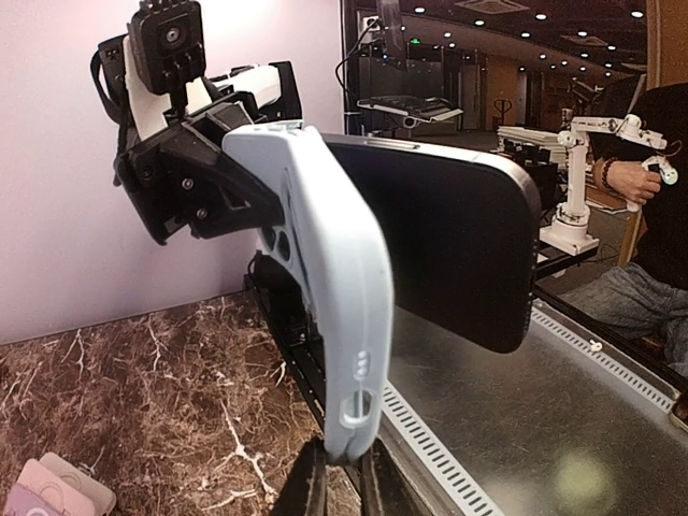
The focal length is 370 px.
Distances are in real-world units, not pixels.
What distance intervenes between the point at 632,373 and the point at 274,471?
1.964 ft

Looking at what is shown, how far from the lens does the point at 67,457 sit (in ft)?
1.240

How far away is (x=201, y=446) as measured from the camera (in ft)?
1.407

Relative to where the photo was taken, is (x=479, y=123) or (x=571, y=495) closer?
(x=571, y=495)

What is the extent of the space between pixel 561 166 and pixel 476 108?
155.4 cm

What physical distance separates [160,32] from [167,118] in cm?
6.1

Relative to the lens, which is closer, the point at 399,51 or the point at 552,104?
the point at 399,51

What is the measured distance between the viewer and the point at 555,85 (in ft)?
14.707

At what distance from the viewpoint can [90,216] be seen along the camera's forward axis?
2.184 ft

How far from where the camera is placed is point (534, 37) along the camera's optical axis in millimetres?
4128

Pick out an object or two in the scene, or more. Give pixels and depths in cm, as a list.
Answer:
- phone case (324,280): 7.9 cm

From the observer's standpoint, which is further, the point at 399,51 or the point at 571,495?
the point at 399,51

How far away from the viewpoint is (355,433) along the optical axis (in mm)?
81

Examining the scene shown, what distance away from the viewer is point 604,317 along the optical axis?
766 millimetres

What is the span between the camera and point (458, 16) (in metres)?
4.083

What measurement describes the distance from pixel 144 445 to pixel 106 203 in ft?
1.644

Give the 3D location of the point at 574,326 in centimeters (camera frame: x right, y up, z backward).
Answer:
(47.1, -13.1, -61.4)

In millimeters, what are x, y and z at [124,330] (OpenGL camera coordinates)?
(-435, -146, -667)
